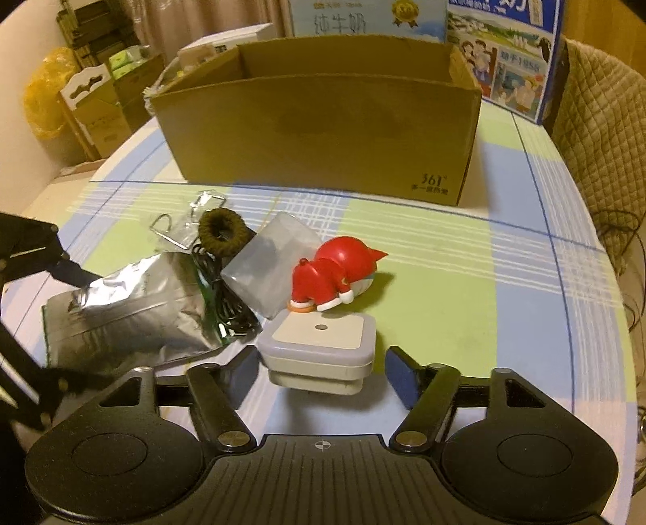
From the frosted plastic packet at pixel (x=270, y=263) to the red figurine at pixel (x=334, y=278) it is 6.1 centimeters.
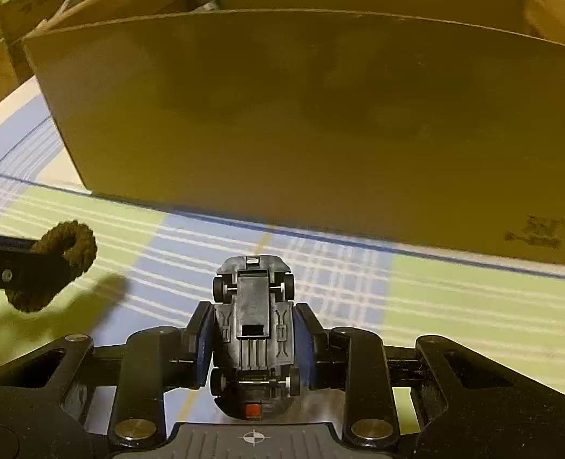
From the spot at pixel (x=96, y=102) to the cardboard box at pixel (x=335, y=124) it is 13.7 centimeters.
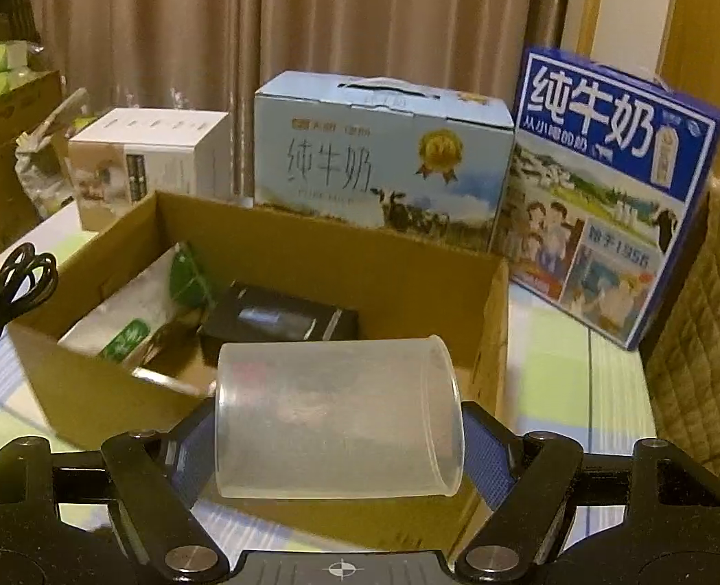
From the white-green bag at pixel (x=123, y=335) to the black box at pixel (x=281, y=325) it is 13.9 centimeters.
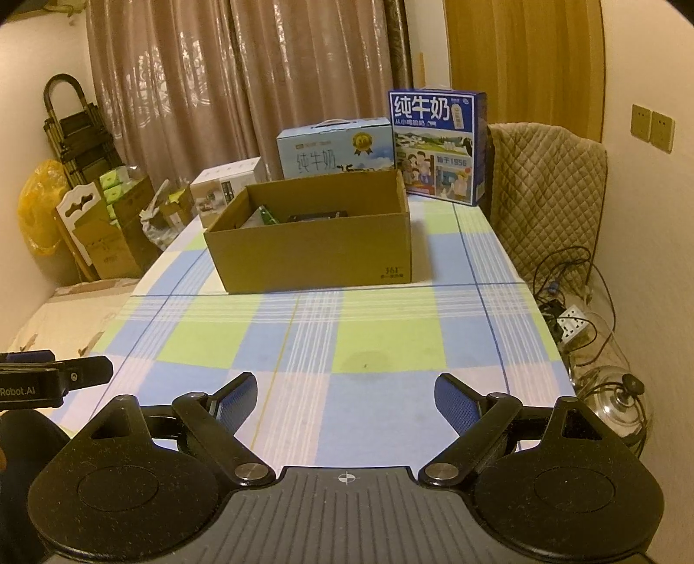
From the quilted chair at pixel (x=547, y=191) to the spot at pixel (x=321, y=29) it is 129.9 centimeters.
